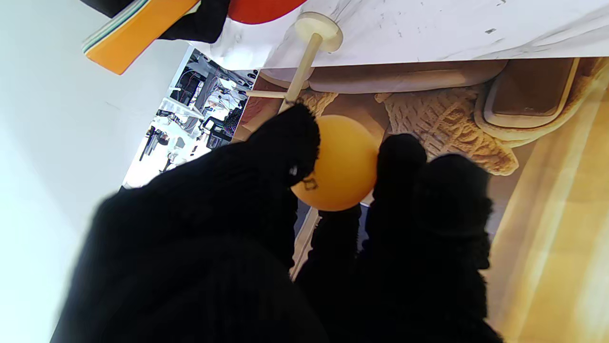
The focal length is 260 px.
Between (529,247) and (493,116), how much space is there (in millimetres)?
221

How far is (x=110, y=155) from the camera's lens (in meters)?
0.973

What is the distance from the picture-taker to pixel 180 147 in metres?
2.960

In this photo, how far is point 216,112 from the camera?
3570 mm

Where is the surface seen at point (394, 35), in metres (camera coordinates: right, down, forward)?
(0.143, -0.215, 0.403)

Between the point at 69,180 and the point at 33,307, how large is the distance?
475 mm

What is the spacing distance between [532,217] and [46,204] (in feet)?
4.070

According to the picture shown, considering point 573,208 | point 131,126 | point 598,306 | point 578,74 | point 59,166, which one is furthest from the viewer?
point 131,126

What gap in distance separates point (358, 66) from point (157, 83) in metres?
0.811

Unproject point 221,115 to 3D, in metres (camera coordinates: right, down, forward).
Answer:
(-1.129, -0.813, 3.591)

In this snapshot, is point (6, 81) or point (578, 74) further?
point (6, 81)

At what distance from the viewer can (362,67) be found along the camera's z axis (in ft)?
2.144

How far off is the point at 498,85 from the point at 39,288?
4.779 feet

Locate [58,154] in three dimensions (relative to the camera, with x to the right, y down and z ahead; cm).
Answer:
(-77.6, -6.2, 81.3)

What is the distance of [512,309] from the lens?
1.075ft

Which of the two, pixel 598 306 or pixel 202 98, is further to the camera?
pixel 202 98

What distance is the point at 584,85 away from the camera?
37.6 centimetres

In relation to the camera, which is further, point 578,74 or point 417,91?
point 417,91

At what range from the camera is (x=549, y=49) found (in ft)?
1.068

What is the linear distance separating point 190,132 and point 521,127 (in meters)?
2.990

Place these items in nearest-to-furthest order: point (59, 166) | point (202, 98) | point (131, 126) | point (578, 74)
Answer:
point (578, 74), point (59, 166), point (131, 126), point (202, 98)

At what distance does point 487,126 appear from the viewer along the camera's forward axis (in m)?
0.439

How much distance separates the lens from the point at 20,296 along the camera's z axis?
84.5cm
